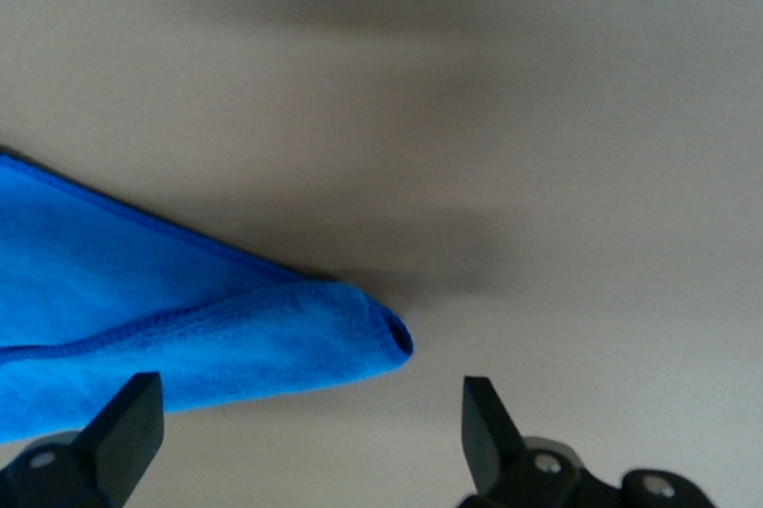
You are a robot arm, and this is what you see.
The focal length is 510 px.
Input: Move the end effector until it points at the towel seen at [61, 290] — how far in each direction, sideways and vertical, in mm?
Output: left: 101 mm, up: 21 mm
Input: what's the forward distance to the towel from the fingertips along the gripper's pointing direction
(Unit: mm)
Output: 37 mm
